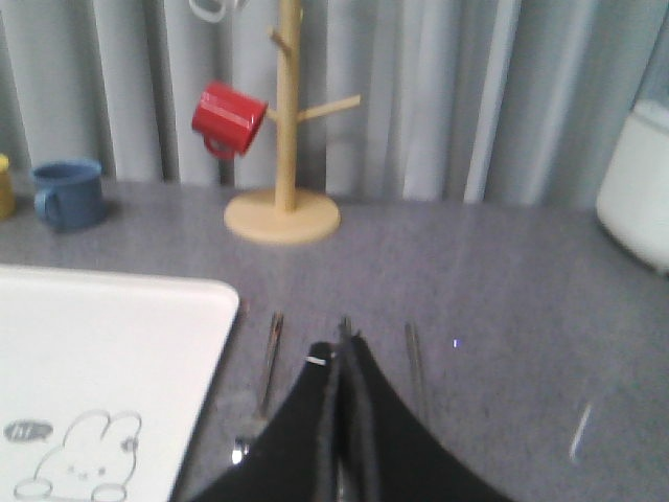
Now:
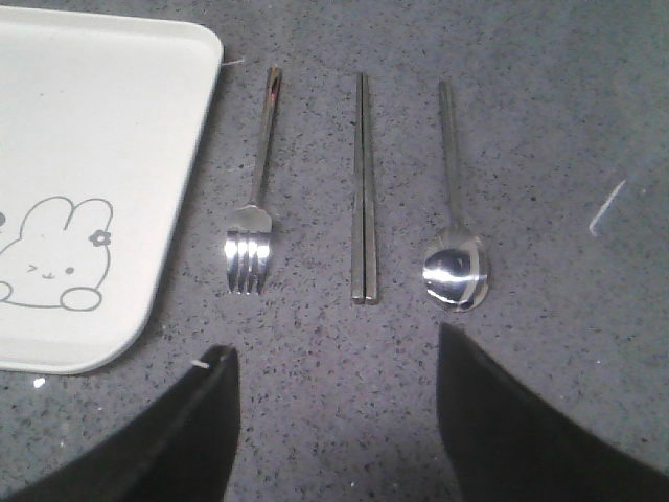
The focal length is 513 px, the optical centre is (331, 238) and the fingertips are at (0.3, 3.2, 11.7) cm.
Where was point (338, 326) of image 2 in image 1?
out of view
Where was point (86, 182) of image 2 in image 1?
[121, 400]
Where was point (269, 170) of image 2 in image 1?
[271, 390]
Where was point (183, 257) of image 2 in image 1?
[197, 460]
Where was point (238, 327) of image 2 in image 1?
out of view
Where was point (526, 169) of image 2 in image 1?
[478, 389]
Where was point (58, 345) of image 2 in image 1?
out of view
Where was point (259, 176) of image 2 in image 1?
[263, 394]
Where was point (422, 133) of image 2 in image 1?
[394, 361]
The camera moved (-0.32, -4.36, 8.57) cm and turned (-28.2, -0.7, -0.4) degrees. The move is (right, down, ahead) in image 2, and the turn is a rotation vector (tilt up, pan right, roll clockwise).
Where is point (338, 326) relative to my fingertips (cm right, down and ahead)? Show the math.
Same point in image 1: out of view, so can't triangulate
Depth by eye ≈ 26.7 cm
Right of the camera = (x − centre x) × depth ÷ focal length = (338 − 331) × 26.7 ÷ 513 = 0.4 cm
Down from the camera = (y − centre y) × depth ÷ focal length = (326 − 238) × 26.7 ÷ 513 = 4.6 cm
From the fingertips = (right, down, depth) − fingertips = (0.4, 4.6, 26.7) − (0.3, 3.2, 11.7) = (0.1, 1.4, 15.0) cm
Between the fingers? no
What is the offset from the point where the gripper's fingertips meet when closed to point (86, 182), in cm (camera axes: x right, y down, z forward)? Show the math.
Same point in image 1: (121, 400)
Lens distortion: small
With the camera's turn undone = (121, 400) rotated by (28.2, 0.7, 0.4) degrees = (134, 140)
Disparity in x = 134 − 86 = 48 px
Pixels from centre = 134 − 331 = -197 px
Depth = (focal length × move right − pixels from centre × move ahead) ÷ disparity = (513 × (-0.32) − (-197) × 8.57) ÷ 48 = (-164.16 − (-1688.29)) ÷ 48 = 1524.13 ÷ 48 = 31.8 cm
Right of the camera = (x − centre x) × depth ÷ focal length = (86 − 331) × 31.8 ÷ 513 = -15.2 cm
Down from the camera = (y − centre y) × depth ÷ focal length = (182 − 238) × 31.8 ÷ 513 = -3.5 cm
From the fingertips = (right, down, depth) − fingertips = (-15.2, -3.5, 31.8) − (0.3, 3.2, 11.7) = (-15.5, -6.7, 20.1) cm
Between the fingers? no
